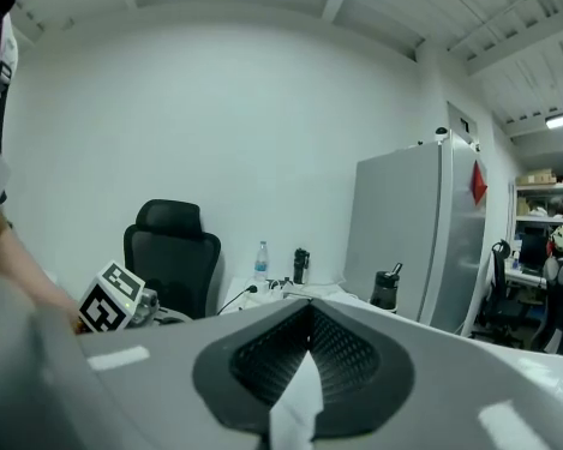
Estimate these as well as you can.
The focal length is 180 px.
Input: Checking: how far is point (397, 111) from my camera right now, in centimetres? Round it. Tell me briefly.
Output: Relative to the camera, point (397, 111) sits at a depth of 102 centimetres.
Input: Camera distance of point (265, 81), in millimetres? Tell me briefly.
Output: Seen from the camera, point (265, 81) lies at a depth of 934 millimetres.
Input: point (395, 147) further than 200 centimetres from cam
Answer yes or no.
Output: No
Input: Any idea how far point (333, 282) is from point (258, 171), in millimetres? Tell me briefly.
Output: A straight line from point (333, 282) to point (258, 171) would be 801 millimetres long.
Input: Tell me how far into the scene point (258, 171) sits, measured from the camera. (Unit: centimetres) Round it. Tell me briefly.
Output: The z-distance from the camera to point (258, 171) is 99 centimetres.
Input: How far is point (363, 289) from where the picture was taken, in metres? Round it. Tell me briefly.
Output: Point (363, 289) is at a depth of 0.82 metres.
